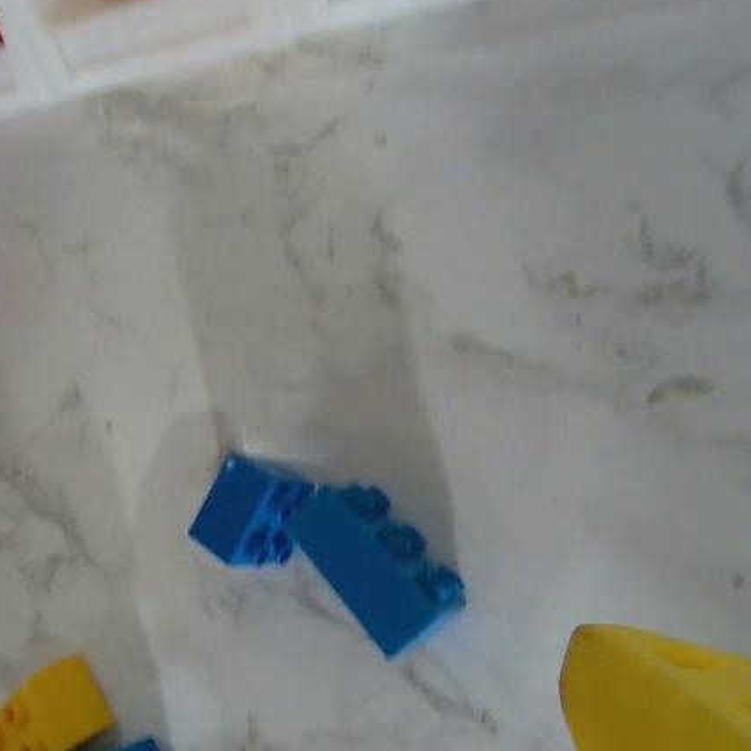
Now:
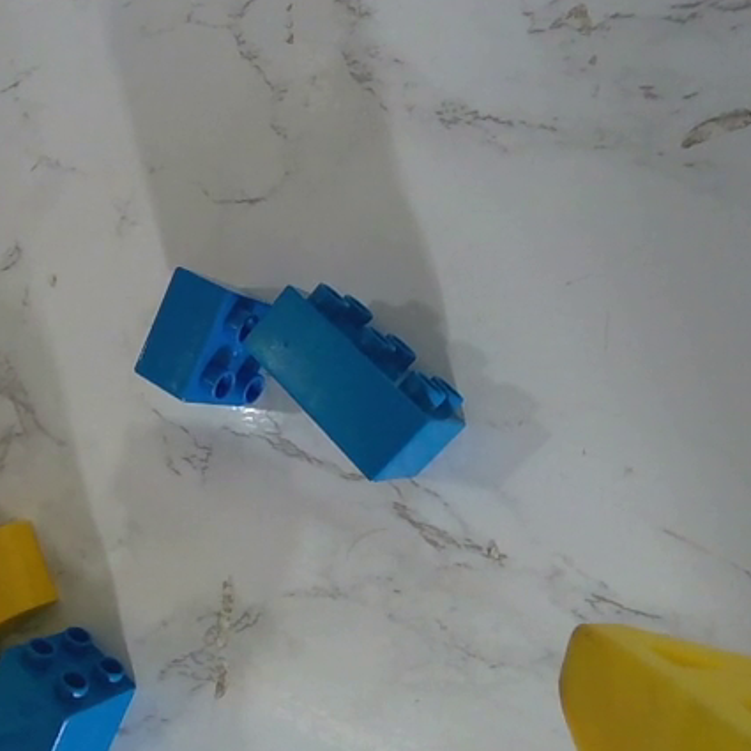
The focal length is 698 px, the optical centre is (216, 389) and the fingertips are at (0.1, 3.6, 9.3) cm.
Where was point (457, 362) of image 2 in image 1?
[462, 553]
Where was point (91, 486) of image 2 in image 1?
[131, 617]
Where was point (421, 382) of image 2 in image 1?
[432, 577]
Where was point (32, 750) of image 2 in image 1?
out of view
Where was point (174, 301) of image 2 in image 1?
[226, 483]
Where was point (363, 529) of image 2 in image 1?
[375, 685]
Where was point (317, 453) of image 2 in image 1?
[336, 612]
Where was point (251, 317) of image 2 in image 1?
[291, 499]
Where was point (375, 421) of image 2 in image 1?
[392, 606]
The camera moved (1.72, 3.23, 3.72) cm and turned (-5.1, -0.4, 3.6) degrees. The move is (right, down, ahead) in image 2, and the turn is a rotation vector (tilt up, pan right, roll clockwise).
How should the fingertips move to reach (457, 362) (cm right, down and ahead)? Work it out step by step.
Same point in image 1: (462, 553)
Lens distortion: small
With the camera's turn undone = (462, 553) rotated by (5.1, 0.4, -3.6) degrees = (471, 473)
Shift in y = 473 - 362 = 111 px
Pixels from centre = 473 - 389 = 84 px
Depth = (focal length * move down - pixels from centre * move ahead) / shift = (698 * 3.23 - 84 * 3.72) / 111 = (2254.54 - 312.48) / 111 = 1942.06 / 111 = 17.5 cm
Right of the camera = (x - centre x) * depth / focal length = (457 - 216) * 17.5 / 698 = 6.0 cm
Down from the camera = (y - centre y) * depth / focal length = (362 - 389) * 17.5 / 698 = -0.7 cm
From the fingertips = (right, down, depth) - fingertips = (6.0, -0.7, 17.5) - (0.1, 3.6, 9.3) = (5.9, -4.3, 8.2) cm
Would the fingertips close on that exact spot? no
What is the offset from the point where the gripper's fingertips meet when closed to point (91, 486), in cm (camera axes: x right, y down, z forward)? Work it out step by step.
Same point in image 1: (131, 617)
Lens distortion: small
With the camera's turn undone = (131, 617) rotated by (5.1, 0.4, -3.6) degrees = (150, 554)
Shift in y = 554 - 486 = 68 px
Pixels from centre = 554 - 389 = 165 px
Depth = (focal length * move down - pixels from centre * move ahead) / shift = (698 * 3.23 - 165 * 3.72) / 68 = (2254.54 - 613.8) / 68 = 1640.74 / 68 = 24.1 cm
Right of the camera = (x - centre x) * depth / focal length = (91 - 216) * 24.1 / 698 = -4.3 cm
Down from the camera = (y - centre y) * depth / focal length = (486 - 389) * 24.1 / 698 = 3.3 cm
From the fingertips = (right, down, depth) - fingertips = (-4.3, 3.3, 24.1) - (0.1, 3.6, 9.3) = (-4.4, -0.3, 14.8) cm
Would the fingertips close on that exact spot? no
